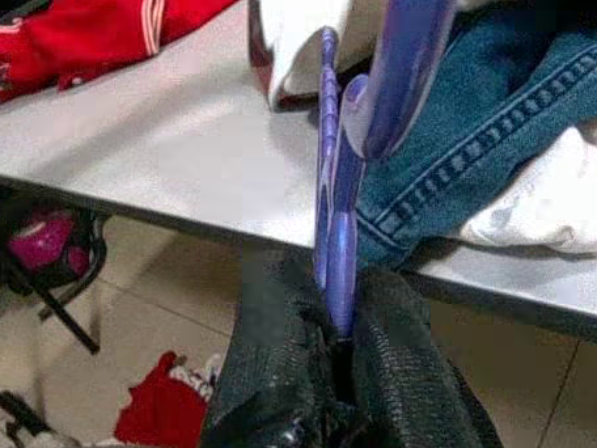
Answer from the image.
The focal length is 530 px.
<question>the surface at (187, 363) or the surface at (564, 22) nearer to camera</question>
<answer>surface at (564, 22)</answer>
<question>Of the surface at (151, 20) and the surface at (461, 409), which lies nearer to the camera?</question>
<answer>surface at (461, 409)</answer>
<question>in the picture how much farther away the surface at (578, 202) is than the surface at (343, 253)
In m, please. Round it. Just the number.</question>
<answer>0.10</answer>
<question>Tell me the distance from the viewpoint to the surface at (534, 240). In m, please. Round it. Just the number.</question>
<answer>0.19</answer>
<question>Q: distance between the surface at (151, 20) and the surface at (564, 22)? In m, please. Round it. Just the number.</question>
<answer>0.49</answer>
